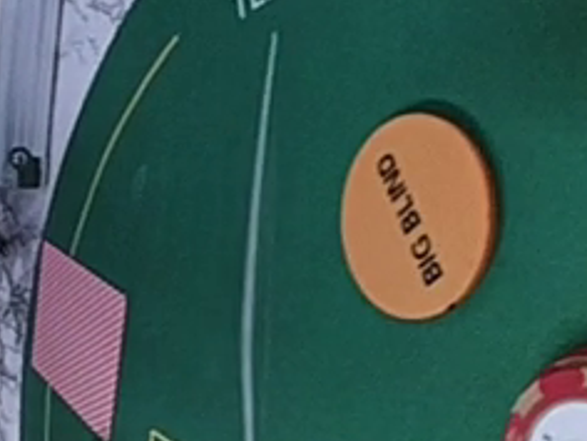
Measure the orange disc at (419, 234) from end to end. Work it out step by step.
Real size ≈ 4.8 cm
Edges: (419, 113), (419, 317)
Apparent size = 317 − 113 = 204 px
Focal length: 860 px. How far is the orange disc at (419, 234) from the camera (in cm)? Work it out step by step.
Depth = focal length × real size ÷ apparent size = 860 × 4.8 ÷ 204 = 20.2 cm
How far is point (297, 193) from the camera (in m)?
0.243
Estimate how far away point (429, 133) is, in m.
0.197
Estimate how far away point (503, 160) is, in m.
0.183
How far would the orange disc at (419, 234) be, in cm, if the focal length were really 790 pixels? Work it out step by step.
Depth = focal length × real size ÷ apparent size = 790 × 4.8 ÷ 204 = 18.6 cm
